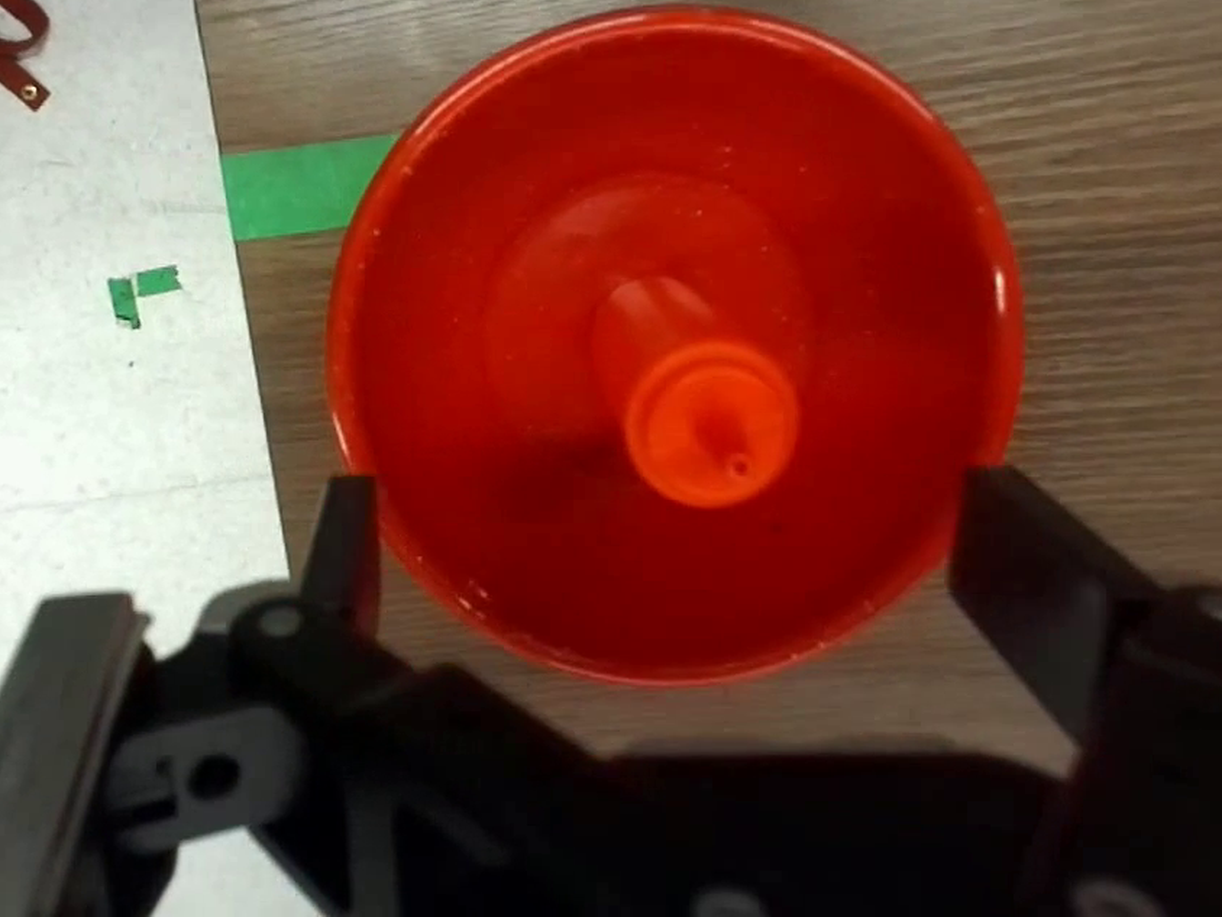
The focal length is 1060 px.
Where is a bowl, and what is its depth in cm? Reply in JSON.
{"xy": [451, 351], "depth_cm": 29.1}
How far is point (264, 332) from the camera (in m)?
0.309
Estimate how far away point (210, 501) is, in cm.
105.1
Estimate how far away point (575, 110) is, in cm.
26.4
